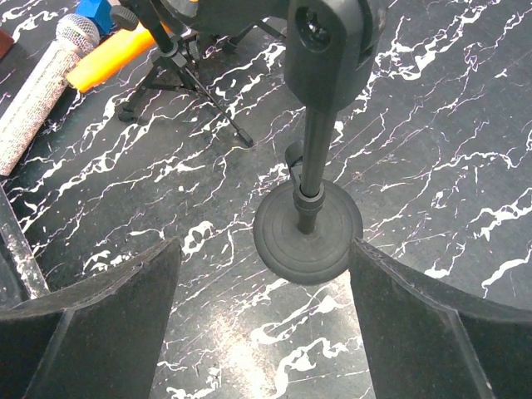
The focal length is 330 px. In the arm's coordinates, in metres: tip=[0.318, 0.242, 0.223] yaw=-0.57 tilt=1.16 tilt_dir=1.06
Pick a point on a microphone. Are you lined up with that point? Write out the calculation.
Microphone: at (32, 104)
Spot straight below the gripper: (291, 277)
Gap right in the picture ~ -0.322 m
Gap up in the picture ~ 0.214 m
Picture right, in the arm's axes = (cos(yaw), sin(yaw)) = (cos(-0.57), sin(-0.57)) = (0.842, -0.540)
Picture up, in the arm's axes = (-sin(yaw), cos(yaw)) = (0.540, 0.842)
Move = gap right * picture right + gap up * picture up = -0.322 * (0.842, -0.540) + 0.214 * (0.540, 0.842) = (-0.156, 0.354) m
Target = tip + move = (0.318, 0.242) + (-0.156, 0.354) = (0.162, 0.596) m
Length of the move = sqrt((-0.156)**2 + 0.354**2) = 0.387 m
Lined up (within 0.02 m)? 0.387 >= 0.02, so no
